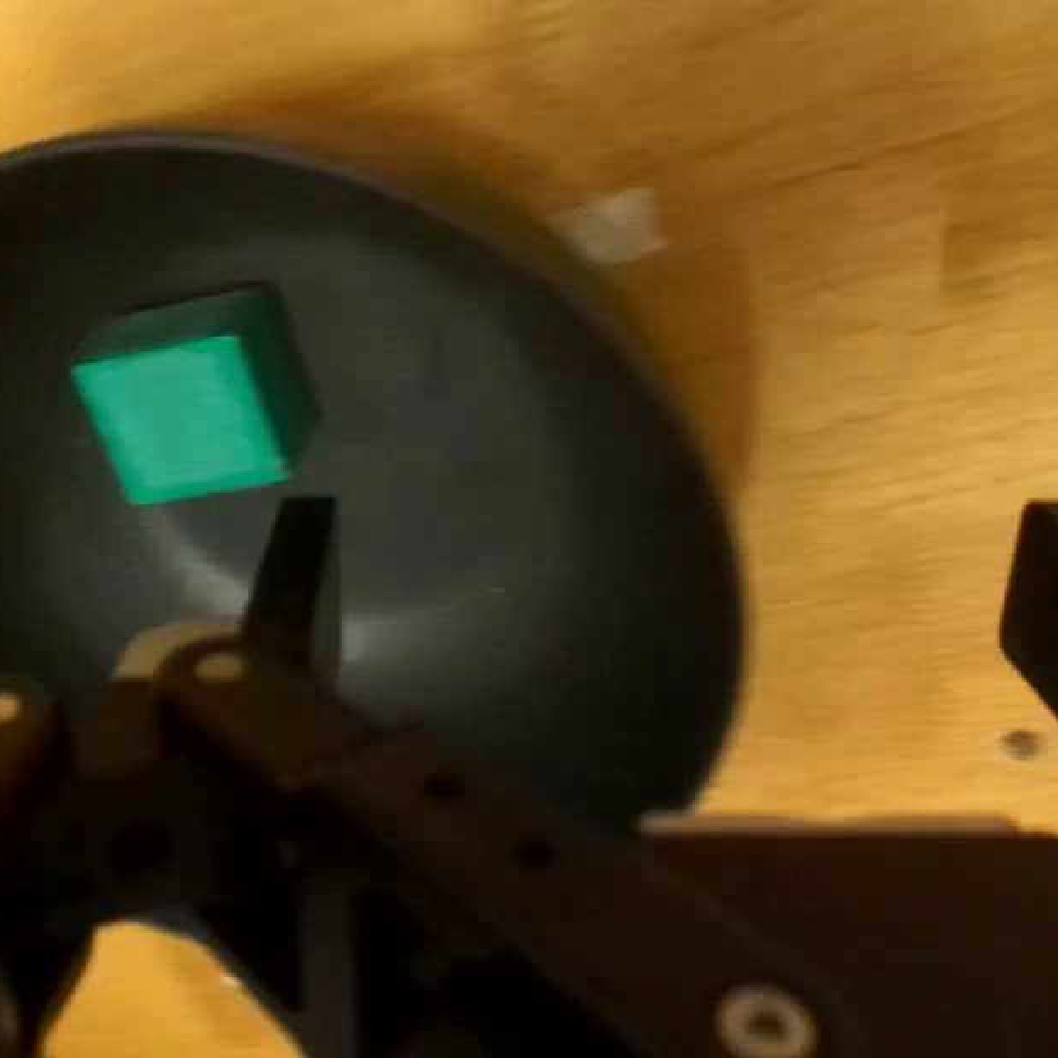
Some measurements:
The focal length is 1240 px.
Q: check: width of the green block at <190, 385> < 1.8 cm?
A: No
